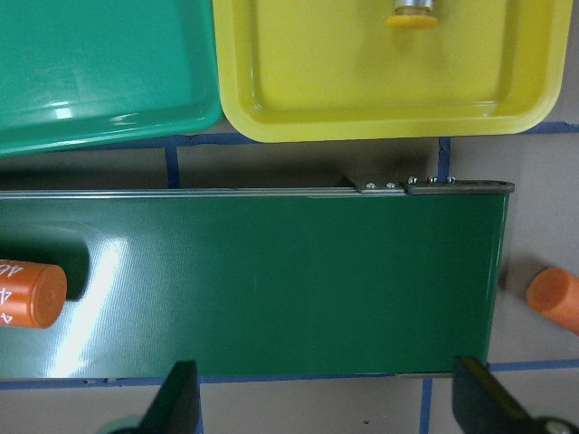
Taking depth into account, what's the distance between the spot at pixel column 235, row 221 and the spot at pixel column 168, row 307 in centimeters? Round it. Digits only. 9
Which is closest to the camera between the spot at pixel column 168, row 307 and the spot at pixel column 551, row 360? spot at pixel column 168, row 307
What's the distance to the spot at pixel column 113, row 287 from the camera position in centimeters? Round it. Digits only. 32
How far does the spot at pixel column 471, row 58 lie from the point of view of this shot in centimeters? Round it. Digits only. 34
Quick one: depth of the spot at pixel column 144, row 206 in centimeters? Round it. Digits only. 30
How far into the scene is the spot at pixel column 388, row 287, counting from the camera in centimeters? Round it. Digits only. 32
